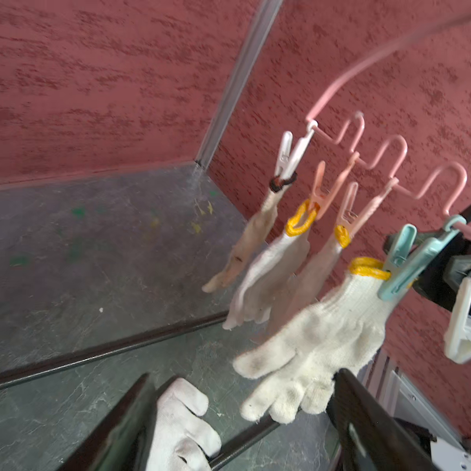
[INFO] the white glove at (x=184, y=432) vertical alignment error from the tool axis, hand camera: 30.6cm down.
[INFO] distance from fingertips to the white clothespin at (x=469, y=337): 16.6cm.
[INFO] sideways offset of the teal clothespin at (x=419, y=259) from fingertips: 14.6cm right.
